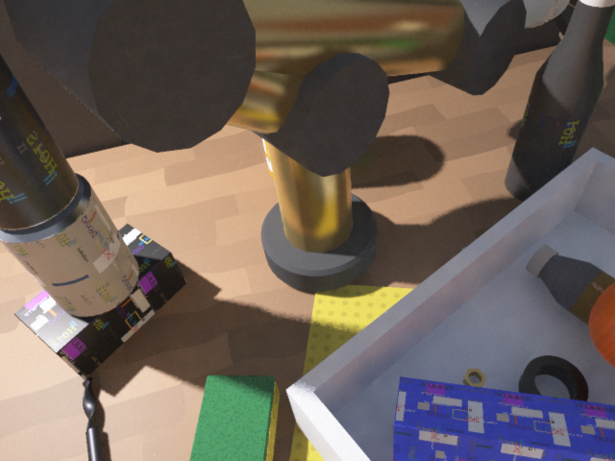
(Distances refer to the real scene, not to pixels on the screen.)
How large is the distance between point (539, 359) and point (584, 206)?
19.8 centimetres

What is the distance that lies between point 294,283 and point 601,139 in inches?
16.75

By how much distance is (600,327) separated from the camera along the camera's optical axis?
344mm

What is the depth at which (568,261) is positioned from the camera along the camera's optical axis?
430 mm

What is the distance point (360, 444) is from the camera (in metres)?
0.39

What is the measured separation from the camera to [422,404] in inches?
13.67

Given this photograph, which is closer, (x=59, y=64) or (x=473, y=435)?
(x=59, y=64)

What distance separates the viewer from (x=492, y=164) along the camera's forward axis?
583 mm

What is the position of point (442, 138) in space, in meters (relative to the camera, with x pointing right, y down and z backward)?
(0.173, -0.118, -0.622)

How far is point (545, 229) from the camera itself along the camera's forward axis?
0.49 metres

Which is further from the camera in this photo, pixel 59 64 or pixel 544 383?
pixel 544 383

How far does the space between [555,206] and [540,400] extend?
20.6cm

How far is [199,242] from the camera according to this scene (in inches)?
21.55

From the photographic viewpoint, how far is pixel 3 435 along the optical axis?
428 millimetres

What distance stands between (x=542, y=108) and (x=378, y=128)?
0.603ft

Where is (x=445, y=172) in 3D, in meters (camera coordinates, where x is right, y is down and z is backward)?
(0.166, -0.070, -0.582)
